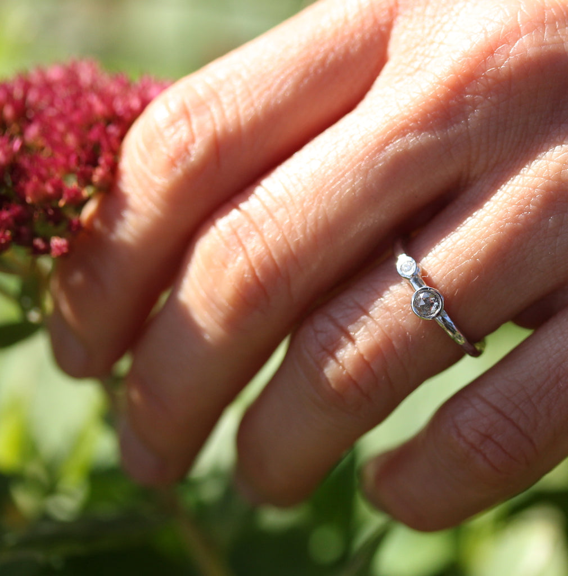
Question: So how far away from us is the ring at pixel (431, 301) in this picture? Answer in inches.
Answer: 5.7 inches

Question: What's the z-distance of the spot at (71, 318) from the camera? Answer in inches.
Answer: 6.4 inches

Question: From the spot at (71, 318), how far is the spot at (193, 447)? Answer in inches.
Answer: 1.1 inches

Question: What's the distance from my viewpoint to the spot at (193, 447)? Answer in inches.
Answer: 6.6 inches

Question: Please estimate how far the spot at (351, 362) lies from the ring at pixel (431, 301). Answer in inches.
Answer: 0.6 inches

